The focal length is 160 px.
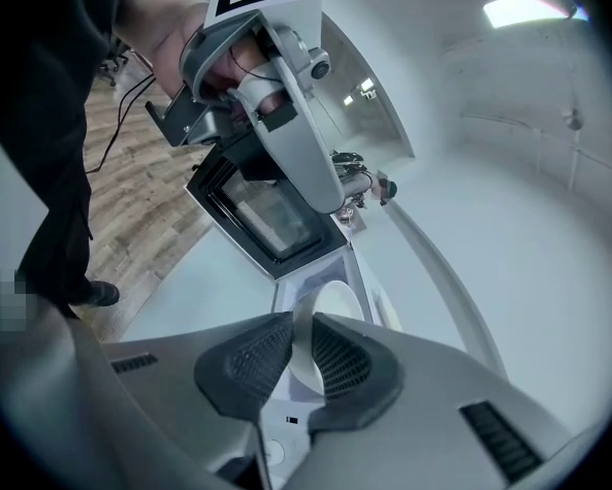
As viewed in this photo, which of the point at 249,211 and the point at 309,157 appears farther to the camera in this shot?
the point at 249,211

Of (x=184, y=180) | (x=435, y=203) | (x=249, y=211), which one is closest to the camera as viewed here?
(x=249, y=211)

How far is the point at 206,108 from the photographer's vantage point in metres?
0.076

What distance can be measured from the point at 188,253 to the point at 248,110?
1.028ft

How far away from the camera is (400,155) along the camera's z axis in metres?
2.144

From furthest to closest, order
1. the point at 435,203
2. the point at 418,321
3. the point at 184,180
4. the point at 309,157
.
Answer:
the point at 435,203 > the point at 184,180 > the point at 418,321 > the point at 309,157

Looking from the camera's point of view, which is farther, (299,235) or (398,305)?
(398,305)

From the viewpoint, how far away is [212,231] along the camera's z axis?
35.8cm

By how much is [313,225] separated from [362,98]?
494.6 centimetres

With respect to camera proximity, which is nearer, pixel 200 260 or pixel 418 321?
pixel 200 260

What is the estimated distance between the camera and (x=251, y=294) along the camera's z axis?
1.233 feet

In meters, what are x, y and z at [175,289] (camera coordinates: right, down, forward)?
(-0.237, 0.083, 0.233)

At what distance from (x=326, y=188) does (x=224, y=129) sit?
0.096 metres

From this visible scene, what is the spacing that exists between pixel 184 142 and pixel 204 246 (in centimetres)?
28.3

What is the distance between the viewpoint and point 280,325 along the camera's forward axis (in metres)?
0.093

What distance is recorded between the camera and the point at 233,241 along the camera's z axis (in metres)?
0.392

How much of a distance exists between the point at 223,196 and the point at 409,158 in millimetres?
2702

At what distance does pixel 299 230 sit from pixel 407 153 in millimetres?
2724

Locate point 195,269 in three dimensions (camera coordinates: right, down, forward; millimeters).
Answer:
(-228, 53, 283)

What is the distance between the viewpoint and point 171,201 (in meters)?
0.966

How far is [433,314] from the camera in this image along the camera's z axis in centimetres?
95.7

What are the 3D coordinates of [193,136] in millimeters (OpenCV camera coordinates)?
(-87, -83, 89)

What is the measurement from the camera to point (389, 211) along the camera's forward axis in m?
1.992
